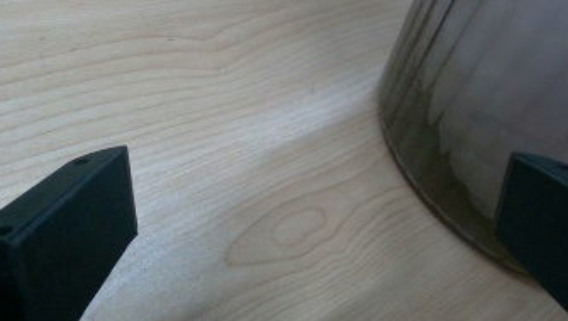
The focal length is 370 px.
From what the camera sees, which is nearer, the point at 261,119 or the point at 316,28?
the point at 261,119

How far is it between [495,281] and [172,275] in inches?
4.96

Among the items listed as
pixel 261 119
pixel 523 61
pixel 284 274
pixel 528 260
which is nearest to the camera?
pixel 528 260

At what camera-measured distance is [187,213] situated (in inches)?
5.62

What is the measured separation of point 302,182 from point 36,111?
0.392 feet

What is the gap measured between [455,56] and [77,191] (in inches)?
5.02

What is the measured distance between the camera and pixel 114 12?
0.669ft

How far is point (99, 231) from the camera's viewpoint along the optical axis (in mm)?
73

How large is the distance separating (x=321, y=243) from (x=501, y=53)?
0.300 ft

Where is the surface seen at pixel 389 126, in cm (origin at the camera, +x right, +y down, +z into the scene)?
(5.1, -1.7, 17.9)

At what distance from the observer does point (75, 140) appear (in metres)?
0.15

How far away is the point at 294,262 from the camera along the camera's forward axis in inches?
5.47

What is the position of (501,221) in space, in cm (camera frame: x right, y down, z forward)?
(5.3, 1.5, 9.1)

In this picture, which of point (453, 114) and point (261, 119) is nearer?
point (453, 114)

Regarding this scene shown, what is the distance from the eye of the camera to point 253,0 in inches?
9.29

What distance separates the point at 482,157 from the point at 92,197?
0.416ft

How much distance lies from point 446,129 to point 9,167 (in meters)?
0.17

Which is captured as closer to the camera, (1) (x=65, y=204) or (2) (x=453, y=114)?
(1) (x=65, y=204)

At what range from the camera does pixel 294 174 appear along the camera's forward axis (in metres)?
0.16

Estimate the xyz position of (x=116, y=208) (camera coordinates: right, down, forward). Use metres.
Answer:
(-0.036, 0.010, 0.079)

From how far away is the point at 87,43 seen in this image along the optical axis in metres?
0.19

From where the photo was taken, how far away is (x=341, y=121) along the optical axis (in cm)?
18.6

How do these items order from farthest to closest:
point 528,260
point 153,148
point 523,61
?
point 153,148
point 523,61
point 528,260
